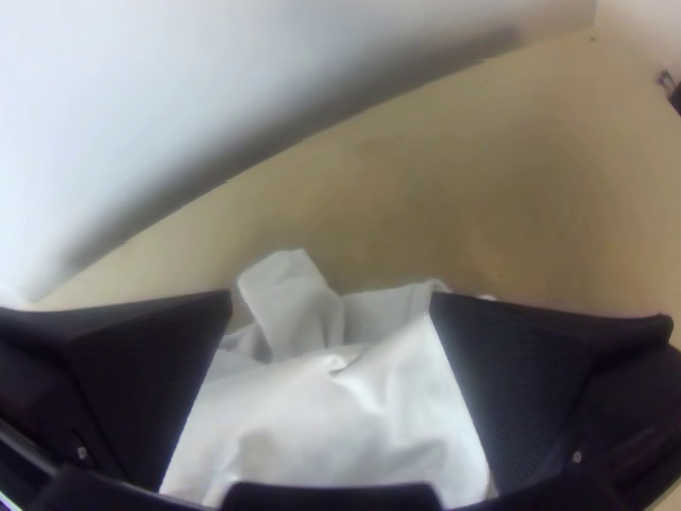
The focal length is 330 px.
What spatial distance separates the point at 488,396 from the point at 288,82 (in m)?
0.468

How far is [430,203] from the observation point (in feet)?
0.754

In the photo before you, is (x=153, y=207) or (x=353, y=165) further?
(x=153, y=207)

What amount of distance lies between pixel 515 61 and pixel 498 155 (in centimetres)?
12.0

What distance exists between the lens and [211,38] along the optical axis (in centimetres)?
32.0

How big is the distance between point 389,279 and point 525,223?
4.13 inches

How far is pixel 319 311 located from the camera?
18.9 centimetres

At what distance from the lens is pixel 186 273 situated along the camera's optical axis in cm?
29.0

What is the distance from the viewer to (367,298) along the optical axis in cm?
20.1

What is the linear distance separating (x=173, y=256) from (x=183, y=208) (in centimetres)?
5.6

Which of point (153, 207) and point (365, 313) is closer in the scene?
point (365, 313)

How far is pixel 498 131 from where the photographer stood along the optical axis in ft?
0.745

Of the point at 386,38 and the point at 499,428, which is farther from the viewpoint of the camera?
the point at 386,38

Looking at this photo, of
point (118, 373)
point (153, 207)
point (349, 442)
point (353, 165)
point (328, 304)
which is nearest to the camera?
point (118, 373)

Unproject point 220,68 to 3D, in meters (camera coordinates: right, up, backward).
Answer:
(-0.163, 0.249, -0.366)

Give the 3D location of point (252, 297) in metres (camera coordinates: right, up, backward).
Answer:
(-0.053, -0.026, -0.190)

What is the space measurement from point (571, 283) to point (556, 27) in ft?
1.874

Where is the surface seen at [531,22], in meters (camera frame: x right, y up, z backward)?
(0.349, 0.402, -0.392)

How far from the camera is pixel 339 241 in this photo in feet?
0.807

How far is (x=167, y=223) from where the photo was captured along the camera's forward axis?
0.323 meters

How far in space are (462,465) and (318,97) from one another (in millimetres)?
493

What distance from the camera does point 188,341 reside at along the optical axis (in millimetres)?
78

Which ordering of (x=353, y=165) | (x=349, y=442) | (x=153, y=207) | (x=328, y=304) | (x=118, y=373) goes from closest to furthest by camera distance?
(x=118, y=373)
(x=349, y=442)
(x=328, y=304)
(x=353, y=165)
(x=153, y=207)
